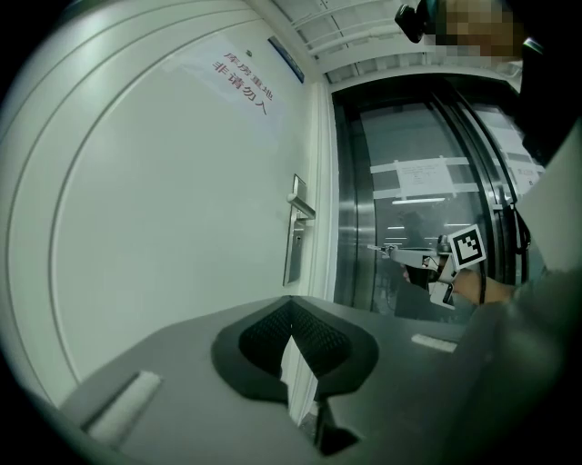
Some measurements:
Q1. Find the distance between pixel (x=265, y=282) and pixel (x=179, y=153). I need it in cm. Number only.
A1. 29.3

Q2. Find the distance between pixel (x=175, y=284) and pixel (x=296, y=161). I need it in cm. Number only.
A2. 43.5

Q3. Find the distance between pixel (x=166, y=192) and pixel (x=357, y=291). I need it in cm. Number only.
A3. 83.8

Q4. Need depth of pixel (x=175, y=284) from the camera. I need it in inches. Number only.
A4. 5.9

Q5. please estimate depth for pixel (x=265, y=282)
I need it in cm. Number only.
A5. 29.7

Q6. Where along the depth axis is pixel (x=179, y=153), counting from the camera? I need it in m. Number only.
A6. 0.151

